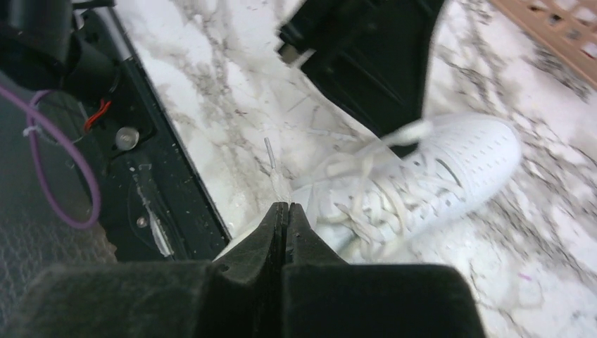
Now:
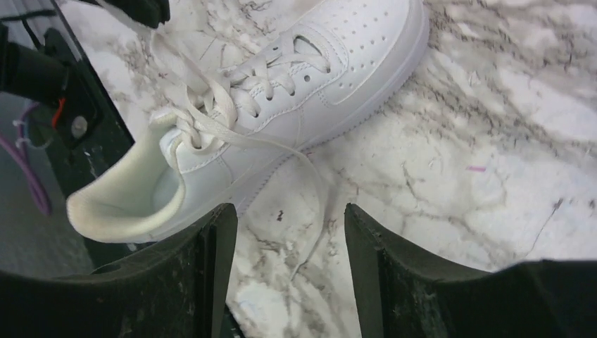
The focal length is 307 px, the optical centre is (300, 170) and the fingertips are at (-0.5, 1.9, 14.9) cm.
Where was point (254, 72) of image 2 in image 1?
[407, 186]
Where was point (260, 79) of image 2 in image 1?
[420, 200]
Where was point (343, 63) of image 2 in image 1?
[473, 195]
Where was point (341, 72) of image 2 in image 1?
[469, 201]
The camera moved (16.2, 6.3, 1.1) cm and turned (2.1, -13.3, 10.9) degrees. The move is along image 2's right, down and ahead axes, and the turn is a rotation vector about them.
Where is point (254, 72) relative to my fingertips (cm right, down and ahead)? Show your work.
Match in image 1: (407, 186)
Lens distortion: small
With the camera's turn undone = (407, 186) rotated by (-2.1, 13.3, -10.9) degrees = (498, 170)
Shift in x = 498 - 254 = 244 px
Pixels from centre = 498 - 300 = 198 px
Depth = (focal length · move right - pixels from centre · move ahead) / shift = (307 · 16.2 - 198 · 1.1) / 244 = (4973.4 - 217.8) / 244 = 4755.6 / 244 = 19.5 cm
Right of the camera = (x - centre x) · depth / focal length = (254 - 300) · 19.5 / 307 = -2.9 cm
Down from the camera = (y - centre y) · depth / focal length = (72 - 170) · 19.5 / 307 = -6.2 cm
Offset = (right, down, depth) - fingertips = (-2.9, -6.2, 19.5) - (-0.5, 1.9, 14.9) = (-2.4, -8.1, 4.6) cm
If I closed now, would that point be between the fingertips? no
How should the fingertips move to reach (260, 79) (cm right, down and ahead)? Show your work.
Match in image 1: (420, 200)
Lens distortion: small
With the camera's turn undone = (420, 200) rotated by (-2.1, 13.3, -10.9) degrees = (518, 182)
Shift in x = 518 - 260 = 258 px
Pixels from centre = 518 - 300 = 218 px
Depth = (focal length · move right - pixels from centre · move ahead) / shift = (307 · 16.2 - 218 · 1.1) / 258 = (4973.4 - 239.8) / 258 = 4733.6 / 258 = 18.3 cm
Right of the camera = (x - centre x) · depth / focal length = (260 - 300) · 18.3 / 307 = -2.4 cm
Down from the camera = (y - centre y) · depth / focal length = (79 - 170) · 18.3 / 307 = -5.4 cm
Offset = (right, down, depth) - fingertips = (-2.4, -5.4, 18.3) - (-0.5, 1.9, 14.9) = (-1.9, -7.3, 3.4) cm
If I closed now, would that point be between the fingertips? no
